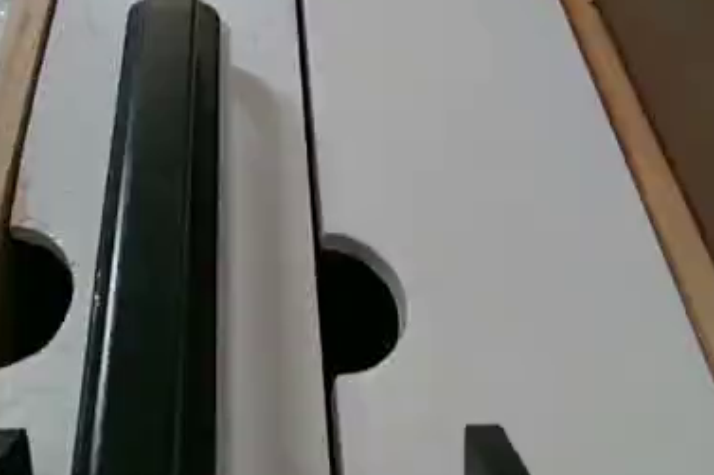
[INFO] the black handle @ 139,303 left-right relation to gripper: left
[INFO] distance from camera to the black handle @ 139,303 (cm): 14.6
[INFO] gripper-frame up/down to the black handle @ 139,303 (cm; use signs: + is up): +2.9
